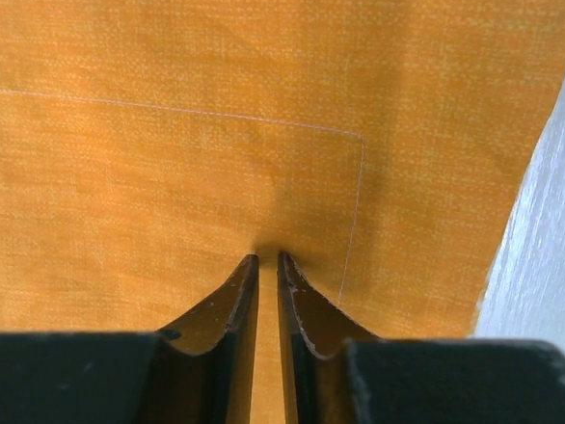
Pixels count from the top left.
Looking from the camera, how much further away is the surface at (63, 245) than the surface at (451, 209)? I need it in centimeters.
4.6
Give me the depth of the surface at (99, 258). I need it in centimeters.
17.2
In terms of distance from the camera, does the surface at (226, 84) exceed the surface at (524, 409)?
yes
